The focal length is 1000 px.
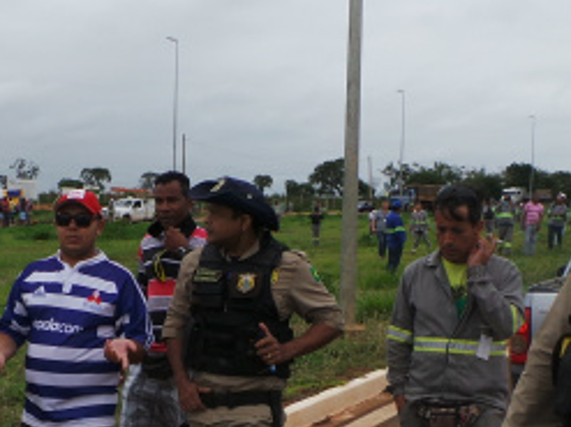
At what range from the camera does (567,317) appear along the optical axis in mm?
2719

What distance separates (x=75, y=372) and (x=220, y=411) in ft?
1.82

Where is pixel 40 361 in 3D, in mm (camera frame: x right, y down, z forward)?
(-895, 540, 3561)

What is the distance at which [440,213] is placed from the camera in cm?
394

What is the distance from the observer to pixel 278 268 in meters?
3.72

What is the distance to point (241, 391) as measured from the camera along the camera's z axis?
3.65 m

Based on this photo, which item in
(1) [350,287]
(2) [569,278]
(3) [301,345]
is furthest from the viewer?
(1) [350,287]

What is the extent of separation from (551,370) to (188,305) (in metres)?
1.56

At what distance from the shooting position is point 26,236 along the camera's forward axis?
1426 inches

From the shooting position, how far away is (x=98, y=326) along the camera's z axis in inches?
142

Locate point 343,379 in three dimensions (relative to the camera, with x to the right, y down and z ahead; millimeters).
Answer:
(486, 1412, 8417)

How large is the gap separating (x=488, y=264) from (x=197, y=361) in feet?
3.88

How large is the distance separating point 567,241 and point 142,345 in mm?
29046

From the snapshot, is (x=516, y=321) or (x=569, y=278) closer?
(x=569, y=278)

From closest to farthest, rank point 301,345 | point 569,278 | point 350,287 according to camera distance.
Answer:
point 569,278, point 301,345, point 350,287

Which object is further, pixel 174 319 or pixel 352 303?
pixel 352 303

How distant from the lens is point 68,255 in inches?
146

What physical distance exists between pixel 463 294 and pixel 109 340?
1371 mm

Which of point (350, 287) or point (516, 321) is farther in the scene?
point (350, 287)

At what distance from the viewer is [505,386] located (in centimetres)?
389

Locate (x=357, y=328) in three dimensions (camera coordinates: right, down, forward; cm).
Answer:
(79, 129, 1114)

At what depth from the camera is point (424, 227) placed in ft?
89.0

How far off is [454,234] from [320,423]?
3.68 metres
